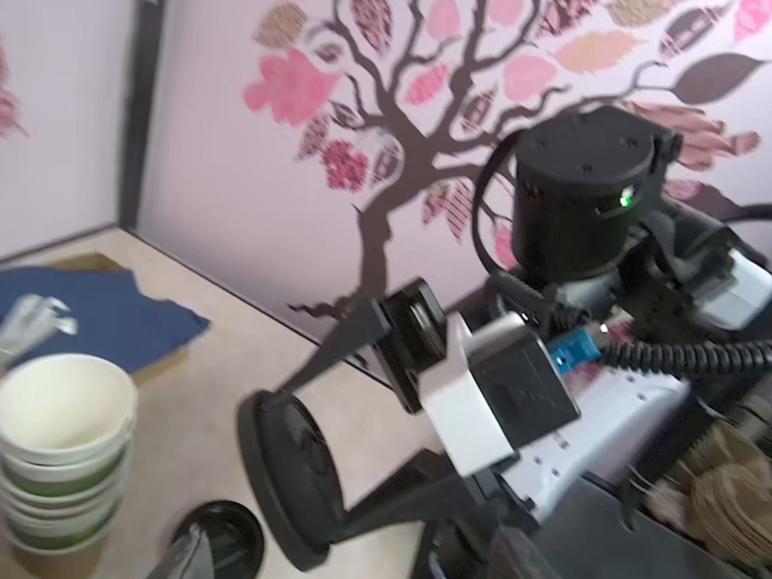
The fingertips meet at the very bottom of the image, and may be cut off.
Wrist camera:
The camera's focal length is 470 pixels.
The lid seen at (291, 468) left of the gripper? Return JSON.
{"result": true}
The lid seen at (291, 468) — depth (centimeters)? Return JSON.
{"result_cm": 21.6}
